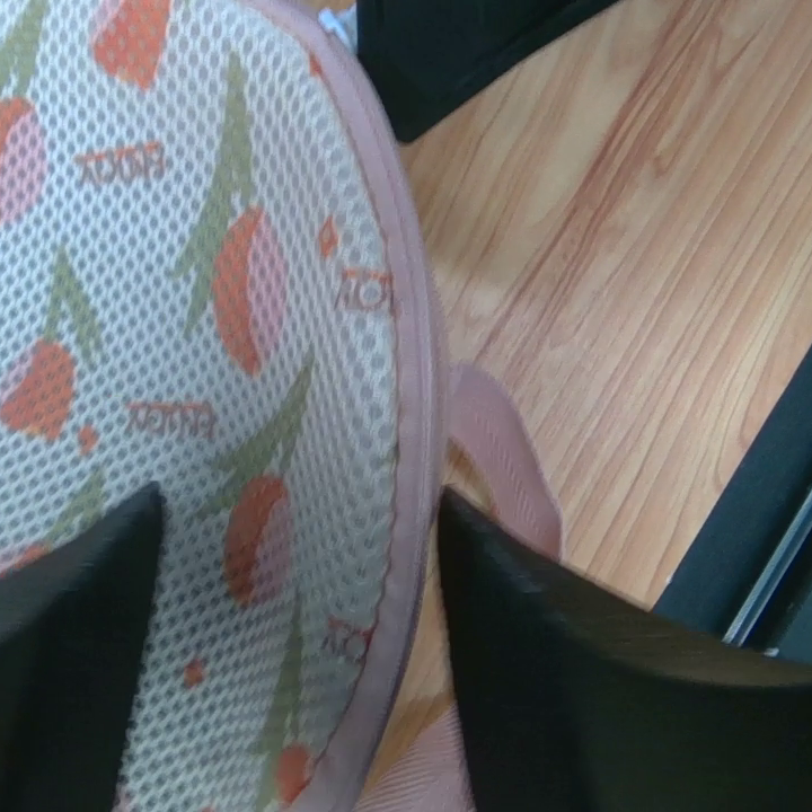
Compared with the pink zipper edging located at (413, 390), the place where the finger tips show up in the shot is lower.
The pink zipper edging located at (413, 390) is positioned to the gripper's right.
